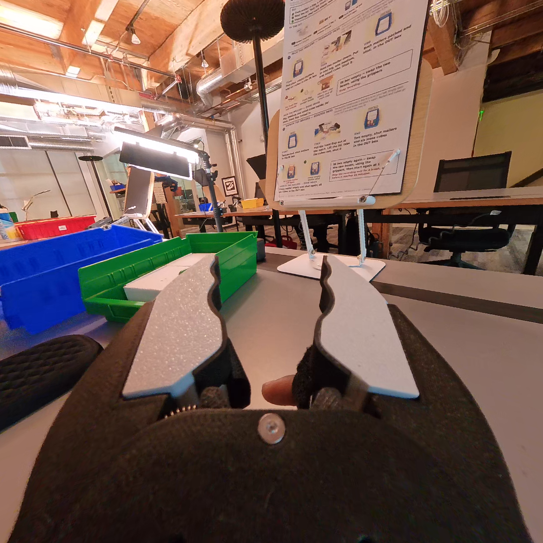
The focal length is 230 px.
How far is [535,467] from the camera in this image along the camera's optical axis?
0.510 feet

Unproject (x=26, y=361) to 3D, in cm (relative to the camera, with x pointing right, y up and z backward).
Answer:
(-31.4, -11.5, -29.2)

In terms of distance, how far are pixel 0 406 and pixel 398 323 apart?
365mm

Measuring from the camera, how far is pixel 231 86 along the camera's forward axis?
453.4 cm

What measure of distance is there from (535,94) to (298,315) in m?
7.658

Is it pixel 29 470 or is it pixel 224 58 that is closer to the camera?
pixel 29 470

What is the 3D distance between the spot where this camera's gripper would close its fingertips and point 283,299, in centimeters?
28.9

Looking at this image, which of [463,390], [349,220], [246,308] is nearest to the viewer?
[463,390]

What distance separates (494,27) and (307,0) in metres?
6.966

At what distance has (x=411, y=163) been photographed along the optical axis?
37.8cm

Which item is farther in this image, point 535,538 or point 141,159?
point 141,159

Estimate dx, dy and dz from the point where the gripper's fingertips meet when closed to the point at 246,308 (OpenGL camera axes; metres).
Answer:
(-0.045, -0.074, -0.261)

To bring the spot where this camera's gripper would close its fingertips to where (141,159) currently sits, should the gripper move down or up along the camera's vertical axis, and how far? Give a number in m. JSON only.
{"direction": "up", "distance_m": 0.394}

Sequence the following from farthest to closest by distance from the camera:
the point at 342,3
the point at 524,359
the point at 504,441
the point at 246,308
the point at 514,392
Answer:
1. the point at 342,3
2. the point at 246,308
3. the point at 524,359
4. the point at 514,392
5. the point at 504,441

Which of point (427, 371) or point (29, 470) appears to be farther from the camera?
point (29, 470)

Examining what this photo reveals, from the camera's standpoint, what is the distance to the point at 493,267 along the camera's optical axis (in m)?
2.160

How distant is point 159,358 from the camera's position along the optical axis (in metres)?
0.069

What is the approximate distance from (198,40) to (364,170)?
4.520 meters

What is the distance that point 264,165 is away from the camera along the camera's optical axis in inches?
79.14

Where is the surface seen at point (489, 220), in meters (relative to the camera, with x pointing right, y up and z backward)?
(1.188, 0.279, -1.239)

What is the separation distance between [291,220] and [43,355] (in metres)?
1.896

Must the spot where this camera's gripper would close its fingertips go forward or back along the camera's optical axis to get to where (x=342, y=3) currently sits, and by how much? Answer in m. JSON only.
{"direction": "forward", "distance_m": 0.293}

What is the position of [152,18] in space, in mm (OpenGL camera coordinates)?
(-1733, 3690, -3319)

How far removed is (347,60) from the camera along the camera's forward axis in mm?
431

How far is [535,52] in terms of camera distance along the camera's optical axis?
4.564m

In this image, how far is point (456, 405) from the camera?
0.058 meters

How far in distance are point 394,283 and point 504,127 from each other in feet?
23.615
